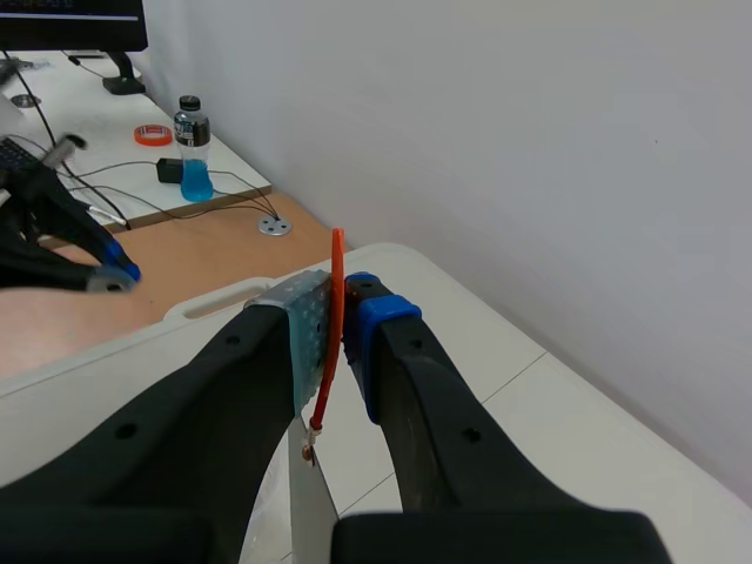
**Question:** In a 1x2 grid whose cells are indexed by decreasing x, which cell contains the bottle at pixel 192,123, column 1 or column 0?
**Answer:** column 1

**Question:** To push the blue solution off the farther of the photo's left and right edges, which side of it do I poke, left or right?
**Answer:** left

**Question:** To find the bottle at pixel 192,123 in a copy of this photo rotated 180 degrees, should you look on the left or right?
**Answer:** right

